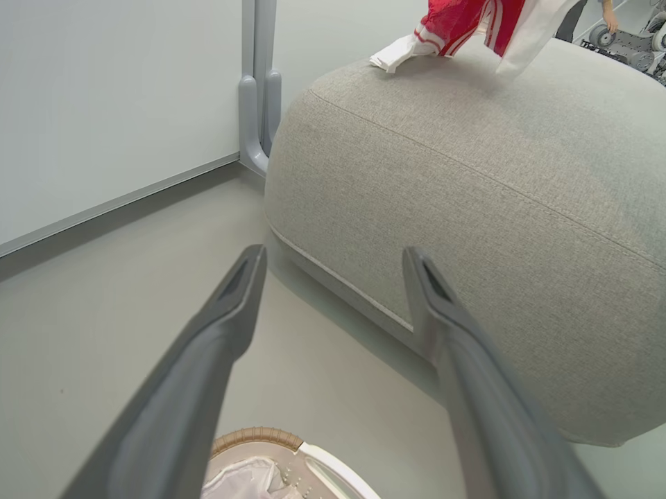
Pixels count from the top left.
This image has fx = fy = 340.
Which of pixel (x=148, y=443) or pixel (x=251, y=261) is the shorter distance from the camera?
pixel (x=148, y=443)
Of pixel (x=472, y=374) and pixel (x=100, y=418), which has the smaller depth?
pixel (x=472, y=374)
Which is closer to where the photo was taken from, pixel (x=386, y=62) or pixel (x=142, y=339)?
pixel (x=386, y=62)
Tell me the distance from the viewpoint to pixel (x=184, y=289).
0.552 meters
What's the 3D distance pixel (x=472, y=374) to pixel (x=386, y=62)?
0.414 meters
